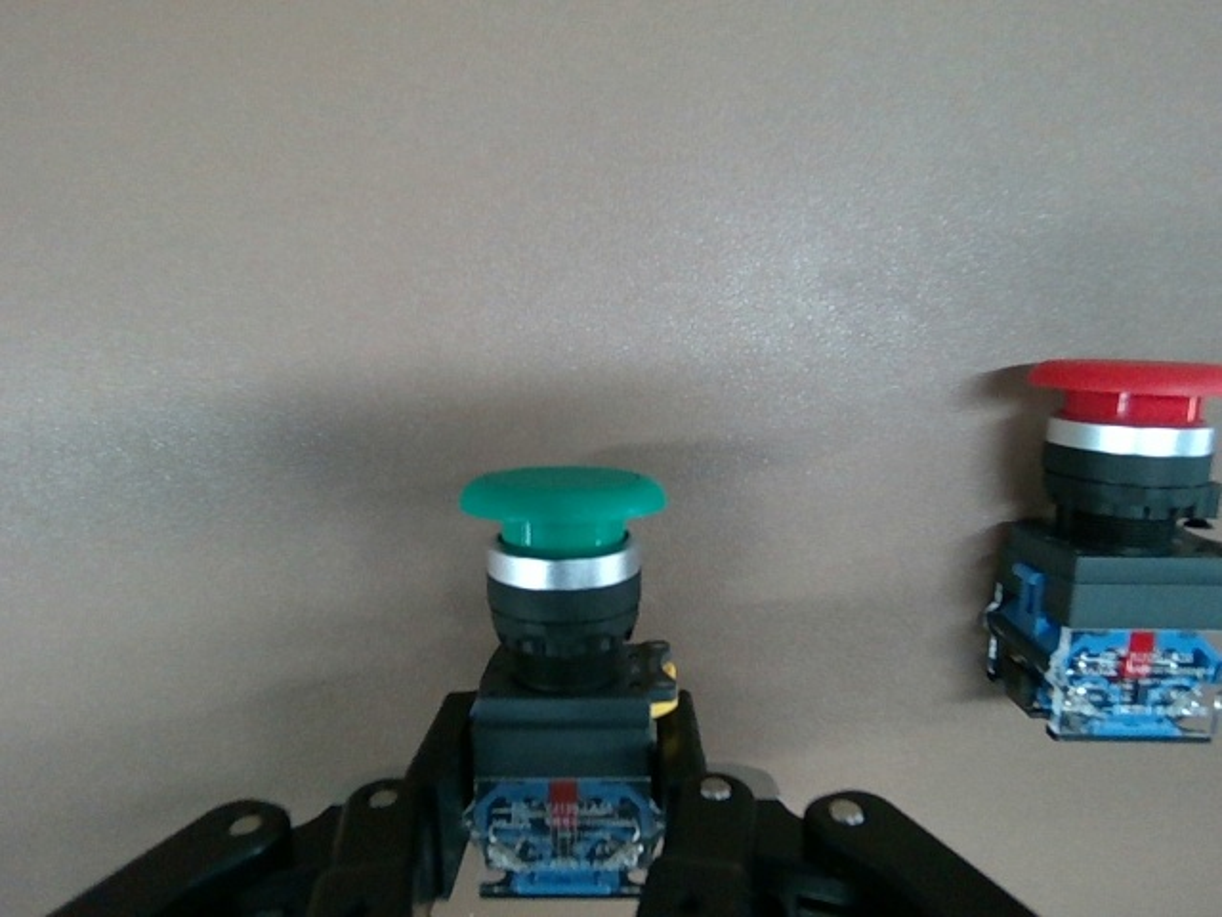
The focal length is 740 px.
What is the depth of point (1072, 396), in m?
0.15
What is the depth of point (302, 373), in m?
0.17
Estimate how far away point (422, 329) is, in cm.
16.6
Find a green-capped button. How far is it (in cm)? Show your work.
Position in the image: (566, 511)
Edges: (468, 512), (653, 512)
Size in pixels = 653 - 468 = 185 px
Actual size ≈ 3.4 cm
Distance from the camera = focal length · actual size / size in pixels = 740 · 3.4 / 185 = 13.6 cm
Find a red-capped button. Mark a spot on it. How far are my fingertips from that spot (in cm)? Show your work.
Where the fingertips would meet: pixel (566, 730), depth ≈ 16.4 cm
Red-capped button: pixel (1131, 392), depth ≈ 13.8 cm
Ahead = object depth - fingertip depth = 13.8 - 16.4 = -2.6 cm
Right of the fingertips ≈ 10.8 cm
Down from the fingertips ≈ -7.3 cm
Total distance = √(ahead² + right² + down²) = √((-2.6)² + 10.8² + (-7.3)²) = 13.3 cm
